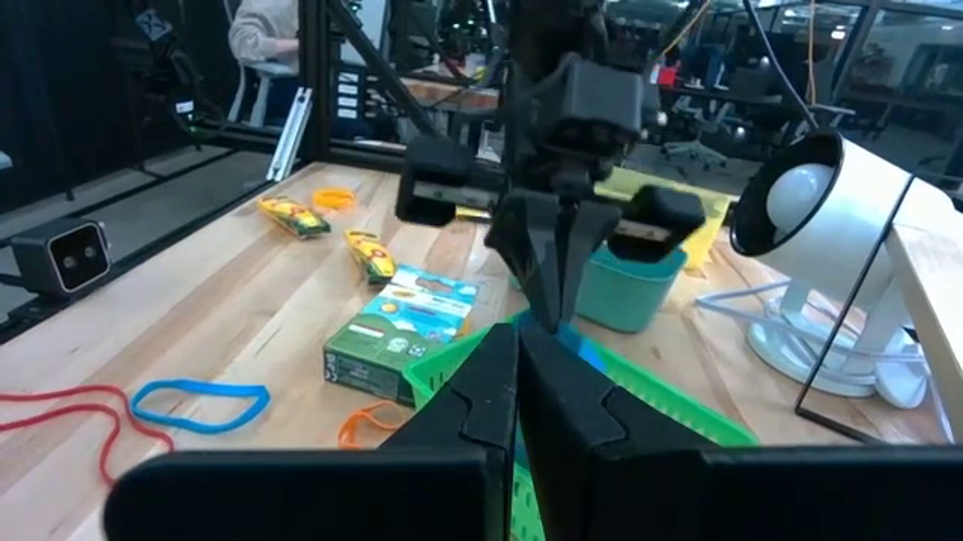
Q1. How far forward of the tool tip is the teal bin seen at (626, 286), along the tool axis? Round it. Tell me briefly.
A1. Approximately 28 cm.

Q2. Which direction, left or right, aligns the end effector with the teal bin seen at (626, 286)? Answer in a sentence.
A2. It's right for the teal bin seen at (626, 286).

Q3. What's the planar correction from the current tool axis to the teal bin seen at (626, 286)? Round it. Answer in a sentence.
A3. You'd move 11 cm to the right and 10 cm down.

